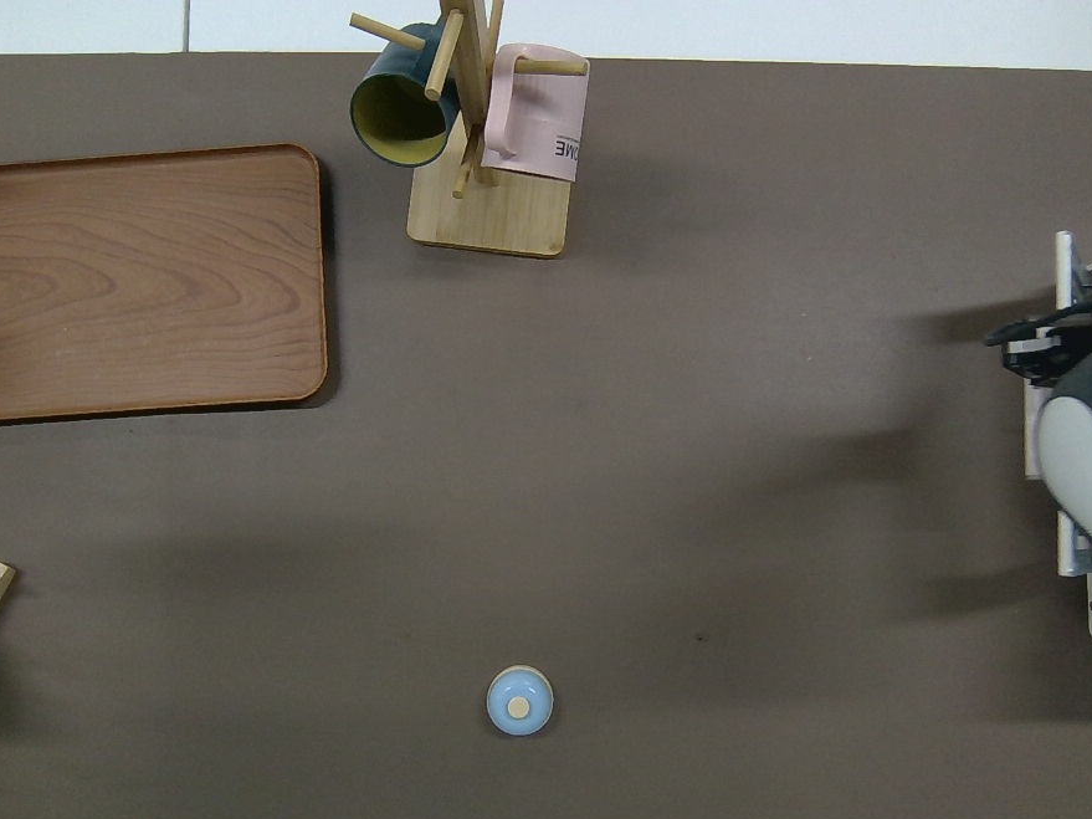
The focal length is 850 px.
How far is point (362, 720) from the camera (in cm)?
83.1
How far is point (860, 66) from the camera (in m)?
0.887
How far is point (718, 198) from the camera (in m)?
0.878
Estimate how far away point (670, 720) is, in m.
0.834
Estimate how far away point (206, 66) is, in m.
0.881
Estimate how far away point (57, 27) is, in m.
0.890
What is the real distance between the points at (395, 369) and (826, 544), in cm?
46.9
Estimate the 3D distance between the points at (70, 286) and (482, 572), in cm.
51.0
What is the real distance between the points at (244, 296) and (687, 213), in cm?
46.2
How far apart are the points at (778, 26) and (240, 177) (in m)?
0.584
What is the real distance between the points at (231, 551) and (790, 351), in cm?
60.0
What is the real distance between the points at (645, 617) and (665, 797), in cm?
17.3
